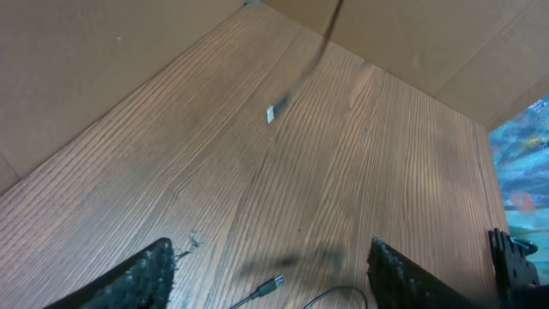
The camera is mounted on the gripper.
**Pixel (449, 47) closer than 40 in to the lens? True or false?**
true

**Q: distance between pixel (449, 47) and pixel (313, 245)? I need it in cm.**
66.0 cm

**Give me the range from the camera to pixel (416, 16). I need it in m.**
0.715 m

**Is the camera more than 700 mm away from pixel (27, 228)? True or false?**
false

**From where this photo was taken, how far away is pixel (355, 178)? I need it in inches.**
21.3 in

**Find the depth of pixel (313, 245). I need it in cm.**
43.2 cm

